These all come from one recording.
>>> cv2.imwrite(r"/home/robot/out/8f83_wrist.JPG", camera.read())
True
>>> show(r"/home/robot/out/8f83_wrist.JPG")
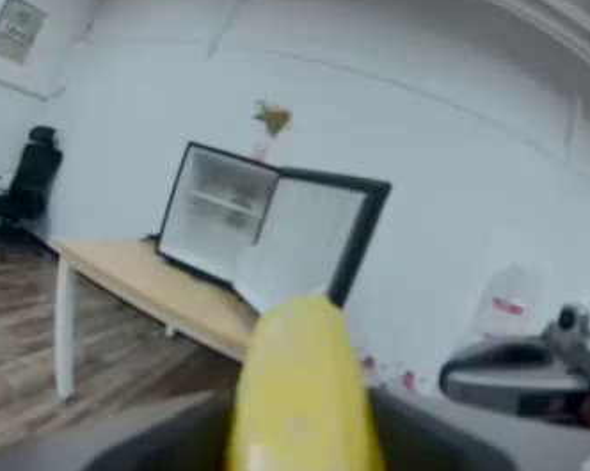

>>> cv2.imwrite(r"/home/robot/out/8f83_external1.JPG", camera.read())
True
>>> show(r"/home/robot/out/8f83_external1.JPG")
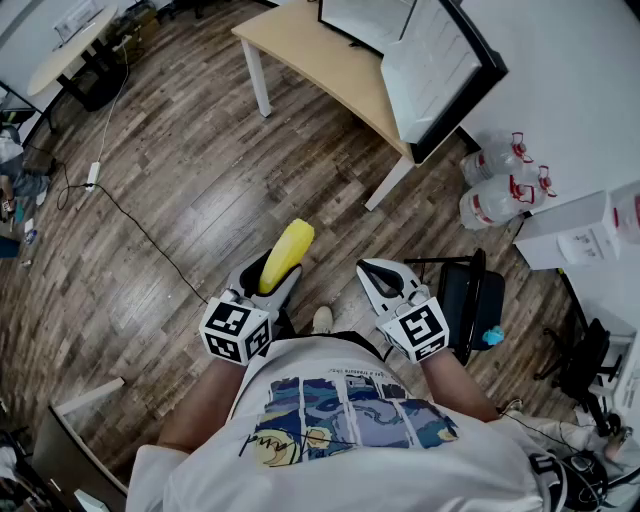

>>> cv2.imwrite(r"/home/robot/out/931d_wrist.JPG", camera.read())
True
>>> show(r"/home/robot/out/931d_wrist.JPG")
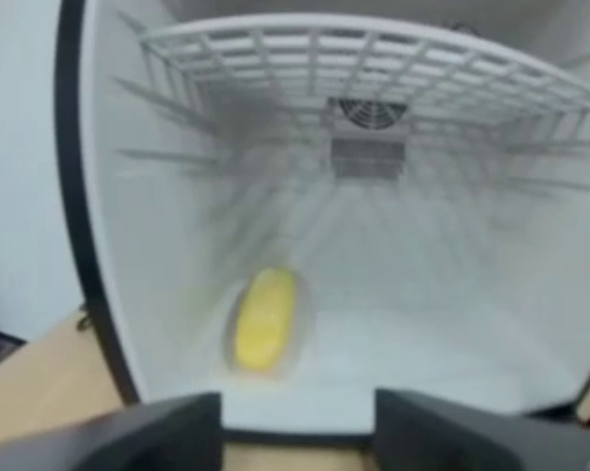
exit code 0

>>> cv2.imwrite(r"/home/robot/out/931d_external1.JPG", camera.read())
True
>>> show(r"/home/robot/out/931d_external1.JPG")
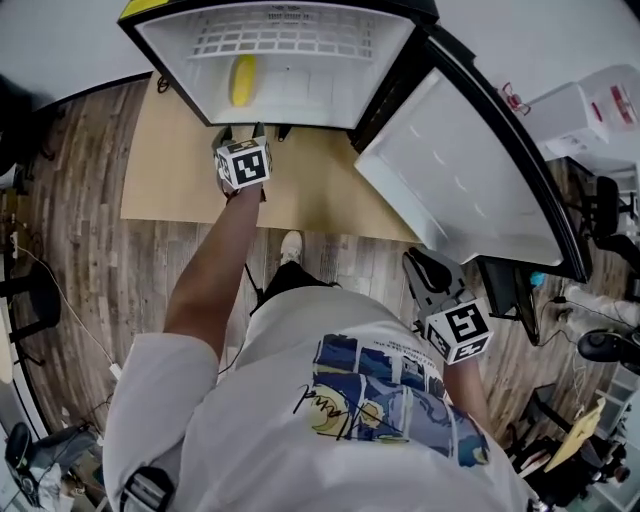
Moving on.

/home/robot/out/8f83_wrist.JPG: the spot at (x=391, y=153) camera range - 153 cm.
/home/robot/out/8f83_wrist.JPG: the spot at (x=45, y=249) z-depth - 211 cm.
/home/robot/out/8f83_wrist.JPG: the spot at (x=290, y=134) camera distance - 165 cm.
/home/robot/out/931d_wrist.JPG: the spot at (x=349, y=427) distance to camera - 16 cm.
